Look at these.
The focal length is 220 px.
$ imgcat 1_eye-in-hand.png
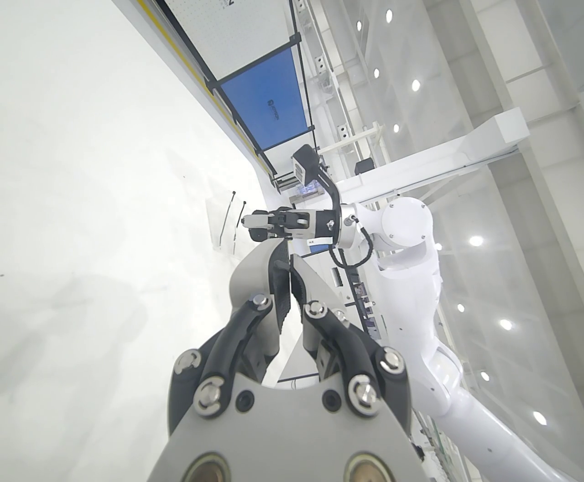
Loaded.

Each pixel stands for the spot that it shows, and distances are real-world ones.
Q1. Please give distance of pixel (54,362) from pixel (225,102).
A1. 9.1 feet.

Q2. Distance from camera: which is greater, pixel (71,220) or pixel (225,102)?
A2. Pixel (225,102).

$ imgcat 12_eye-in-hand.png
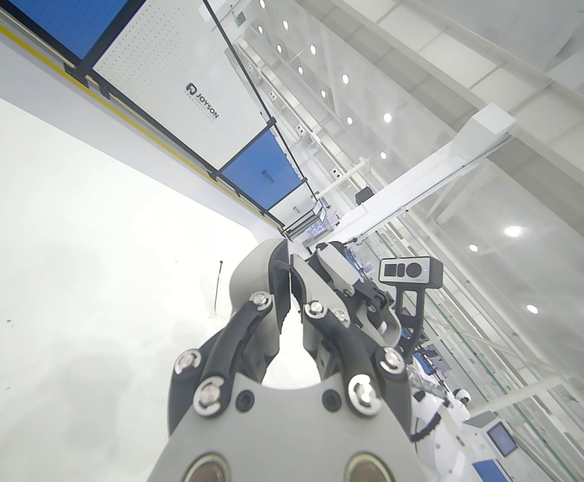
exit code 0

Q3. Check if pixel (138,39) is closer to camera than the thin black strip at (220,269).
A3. Nope.

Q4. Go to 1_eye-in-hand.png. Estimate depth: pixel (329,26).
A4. 14.3 feet.

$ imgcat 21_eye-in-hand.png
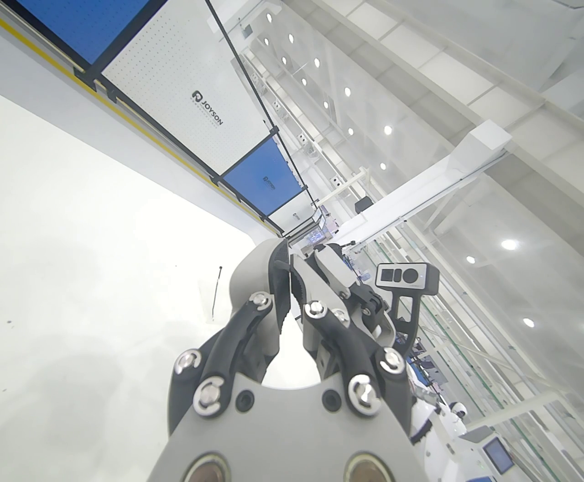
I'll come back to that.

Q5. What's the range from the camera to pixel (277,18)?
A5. 16.5 feet.

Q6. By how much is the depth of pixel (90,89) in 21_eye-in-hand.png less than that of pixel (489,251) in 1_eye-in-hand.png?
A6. 6.7 feet.

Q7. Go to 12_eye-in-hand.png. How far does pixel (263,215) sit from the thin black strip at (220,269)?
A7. 10.4 feet.

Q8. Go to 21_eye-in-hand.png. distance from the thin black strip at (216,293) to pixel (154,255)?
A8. 0.4 feet.

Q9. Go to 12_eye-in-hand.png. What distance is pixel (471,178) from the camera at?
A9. 11.6 feet.

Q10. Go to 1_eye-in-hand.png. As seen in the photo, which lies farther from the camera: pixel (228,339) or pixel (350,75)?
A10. Pixel (350,75).

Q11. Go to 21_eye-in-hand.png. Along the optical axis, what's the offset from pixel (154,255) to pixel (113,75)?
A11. 3.7 feet.

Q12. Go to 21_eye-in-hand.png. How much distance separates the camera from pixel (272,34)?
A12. 17.1 feet.

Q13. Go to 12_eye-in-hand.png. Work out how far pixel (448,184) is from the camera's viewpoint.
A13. 12.5 feet.

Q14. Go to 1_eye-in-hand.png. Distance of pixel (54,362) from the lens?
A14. 0.4 feet.

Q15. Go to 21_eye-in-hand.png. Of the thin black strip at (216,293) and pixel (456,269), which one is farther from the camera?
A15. Pixel (456,269).

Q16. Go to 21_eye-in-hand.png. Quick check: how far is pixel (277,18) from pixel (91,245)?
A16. 24.9 feet.

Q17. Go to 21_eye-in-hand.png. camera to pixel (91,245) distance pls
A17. 0.8 feet.

